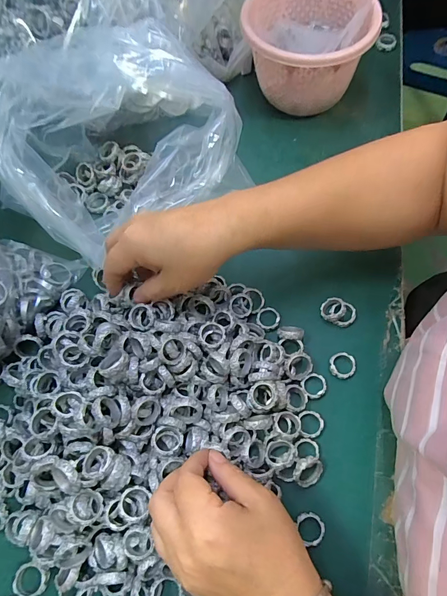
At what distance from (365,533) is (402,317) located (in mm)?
202

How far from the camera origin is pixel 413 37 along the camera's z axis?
924 mm

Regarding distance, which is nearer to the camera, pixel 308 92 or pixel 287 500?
pixel 287 500

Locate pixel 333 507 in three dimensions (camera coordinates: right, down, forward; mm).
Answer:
(92, 175, 271)

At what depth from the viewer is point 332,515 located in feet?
0.877

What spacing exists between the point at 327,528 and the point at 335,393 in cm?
11.2

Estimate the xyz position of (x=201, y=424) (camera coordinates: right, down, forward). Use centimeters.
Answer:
(-1.8, 10.9, 29.4)

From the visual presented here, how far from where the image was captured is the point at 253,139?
0.461 metres

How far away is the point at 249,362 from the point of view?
1.026ft

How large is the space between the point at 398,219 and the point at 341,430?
182mm

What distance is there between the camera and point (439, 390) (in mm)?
211

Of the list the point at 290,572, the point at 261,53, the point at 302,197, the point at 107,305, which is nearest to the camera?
the point at 290,572

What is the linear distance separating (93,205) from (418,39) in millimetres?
957

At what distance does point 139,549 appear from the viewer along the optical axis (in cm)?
24.8

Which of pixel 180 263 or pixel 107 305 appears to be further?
pixel 107 305

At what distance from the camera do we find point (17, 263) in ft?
1.219

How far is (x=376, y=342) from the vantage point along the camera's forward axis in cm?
33.3

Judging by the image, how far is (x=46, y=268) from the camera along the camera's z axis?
1.241 ft

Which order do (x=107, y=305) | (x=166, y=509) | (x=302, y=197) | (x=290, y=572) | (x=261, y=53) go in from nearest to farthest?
(x=290, y=572) < (x=166, y=509) < (x=302, y=197) < (x=107, y=305) < (x=261, y=53)

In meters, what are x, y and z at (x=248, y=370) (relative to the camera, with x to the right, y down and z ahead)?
(0.023, 0.067, 0.311)

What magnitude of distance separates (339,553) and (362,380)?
145mm

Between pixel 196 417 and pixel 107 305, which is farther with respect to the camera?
pixel 107 305

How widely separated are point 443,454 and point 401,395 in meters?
0.074
